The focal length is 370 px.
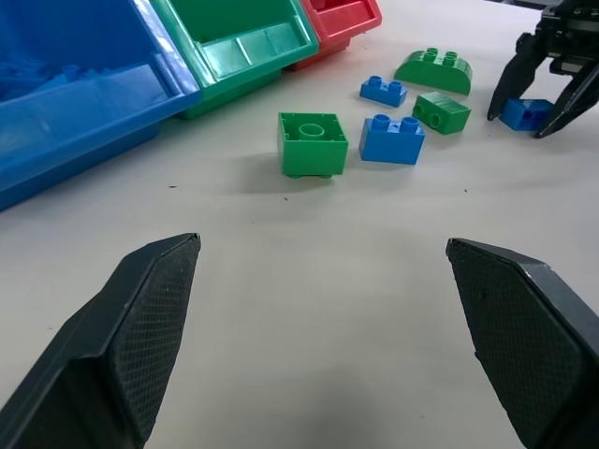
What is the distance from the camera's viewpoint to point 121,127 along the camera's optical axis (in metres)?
0.160

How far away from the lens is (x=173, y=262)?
0.269 feet

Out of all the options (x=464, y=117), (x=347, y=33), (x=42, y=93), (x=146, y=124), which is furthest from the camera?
(x=347, y=33)

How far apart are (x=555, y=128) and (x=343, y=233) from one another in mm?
184

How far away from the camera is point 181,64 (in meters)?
0.182

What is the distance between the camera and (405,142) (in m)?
0.201

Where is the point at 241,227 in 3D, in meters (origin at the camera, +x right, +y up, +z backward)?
(-0.024, -0.001, -0.158)

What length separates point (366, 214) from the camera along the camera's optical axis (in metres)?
0.172

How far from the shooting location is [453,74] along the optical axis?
11.60 inches

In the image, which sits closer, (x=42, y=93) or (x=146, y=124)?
(x=42, y=93)

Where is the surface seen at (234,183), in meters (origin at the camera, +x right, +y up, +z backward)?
(-0.031, 0.021, -0.181)

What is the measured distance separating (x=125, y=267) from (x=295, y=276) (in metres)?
0.074

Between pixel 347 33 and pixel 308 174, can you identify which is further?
pixel 347 33

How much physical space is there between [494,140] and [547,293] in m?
0.203

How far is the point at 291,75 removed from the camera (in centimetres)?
29.8

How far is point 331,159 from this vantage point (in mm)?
181

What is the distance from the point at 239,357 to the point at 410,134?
0.147 m

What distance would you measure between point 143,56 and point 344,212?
0.415 ft

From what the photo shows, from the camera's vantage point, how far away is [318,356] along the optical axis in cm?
11.4

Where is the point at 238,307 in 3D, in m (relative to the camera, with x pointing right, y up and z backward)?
(-0.020, -0.028, -0.125)

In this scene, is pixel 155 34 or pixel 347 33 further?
pixel 347 33

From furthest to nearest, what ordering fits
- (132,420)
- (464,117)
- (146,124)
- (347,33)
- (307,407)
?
(347,33), (464,117), (146,124), (307,407), (132,420)

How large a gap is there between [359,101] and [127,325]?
247 mm
